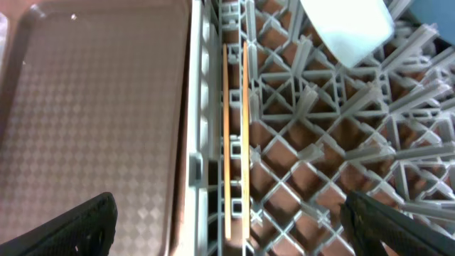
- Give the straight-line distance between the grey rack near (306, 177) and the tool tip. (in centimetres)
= 20.6
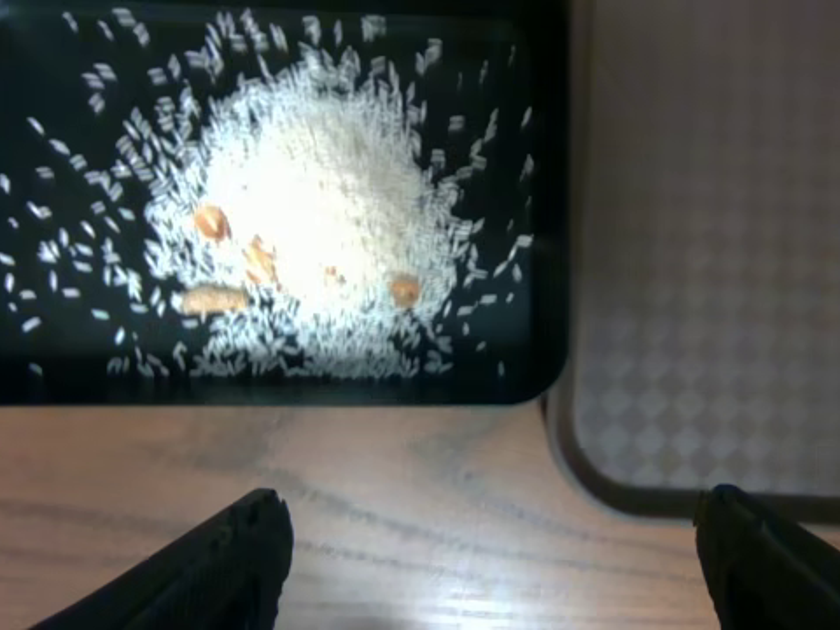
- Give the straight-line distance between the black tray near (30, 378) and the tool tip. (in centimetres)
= 24.7
